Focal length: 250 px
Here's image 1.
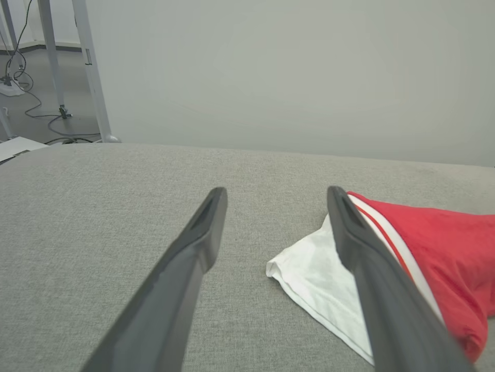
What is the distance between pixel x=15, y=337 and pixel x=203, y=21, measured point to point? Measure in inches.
about 21.1 inches
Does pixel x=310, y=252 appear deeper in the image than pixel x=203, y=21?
no
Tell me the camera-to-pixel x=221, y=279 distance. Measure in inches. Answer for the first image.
about 8.5 inches
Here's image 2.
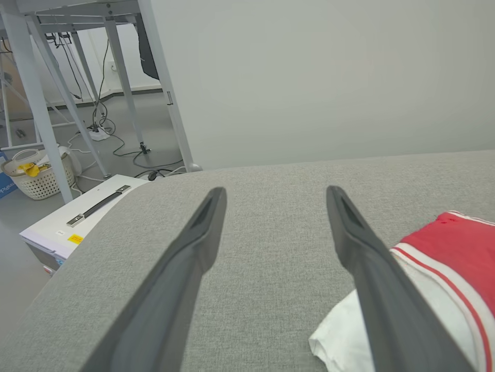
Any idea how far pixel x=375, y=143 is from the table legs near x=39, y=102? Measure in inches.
about 38.6 inches
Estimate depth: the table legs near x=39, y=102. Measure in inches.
about 30.8 inches
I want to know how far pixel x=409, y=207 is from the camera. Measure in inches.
about 11.2 inches
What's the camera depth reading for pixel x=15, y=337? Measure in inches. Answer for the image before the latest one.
about 6.8 inches
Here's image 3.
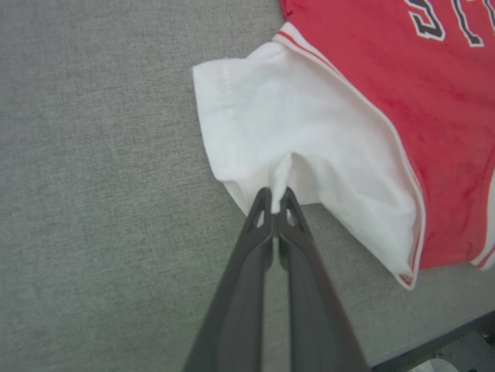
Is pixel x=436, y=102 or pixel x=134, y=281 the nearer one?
pixel x=134, y=281
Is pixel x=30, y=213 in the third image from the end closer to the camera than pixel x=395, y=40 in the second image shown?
yes
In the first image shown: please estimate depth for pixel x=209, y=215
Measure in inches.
about 3.7 inches
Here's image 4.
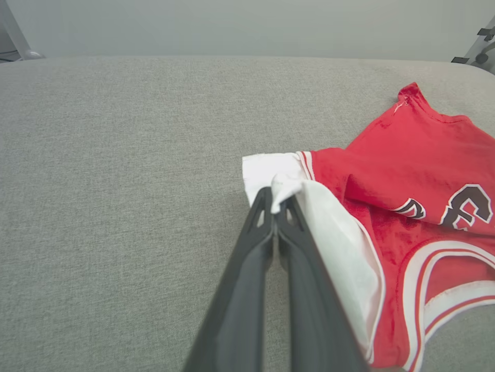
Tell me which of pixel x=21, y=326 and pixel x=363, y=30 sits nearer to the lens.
pixel x=21, y=326
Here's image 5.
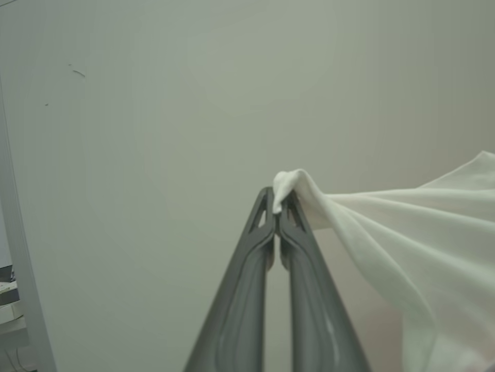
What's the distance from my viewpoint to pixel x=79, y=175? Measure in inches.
about 12.2 inches
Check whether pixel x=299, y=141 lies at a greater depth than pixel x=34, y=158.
no
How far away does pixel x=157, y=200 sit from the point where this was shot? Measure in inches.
about 10.6 inches
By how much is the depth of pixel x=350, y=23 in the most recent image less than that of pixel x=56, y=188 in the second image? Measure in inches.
32.4 inches
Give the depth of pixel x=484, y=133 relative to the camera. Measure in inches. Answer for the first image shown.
about 24.0 inches
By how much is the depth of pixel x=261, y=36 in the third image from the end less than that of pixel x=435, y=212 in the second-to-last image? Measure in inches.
3.3 inches
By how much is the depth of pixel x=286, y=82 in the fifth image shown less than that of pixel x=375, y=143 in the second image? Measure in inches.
13.1 inches
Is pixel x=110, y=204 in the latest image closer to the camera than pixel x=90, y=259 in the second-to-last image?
no
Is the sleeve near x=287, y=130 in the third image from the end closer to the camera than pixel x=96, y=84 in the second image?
yes
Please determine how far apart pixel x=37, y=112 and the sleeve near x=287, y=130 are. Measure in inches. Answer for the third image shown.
about 4.8 inches
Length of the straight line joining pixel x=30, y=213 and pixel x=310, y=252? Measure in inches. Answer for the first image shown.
about 11.1 inches
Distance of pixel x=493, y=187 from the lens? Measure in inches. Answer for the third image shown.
about 5.4 inches
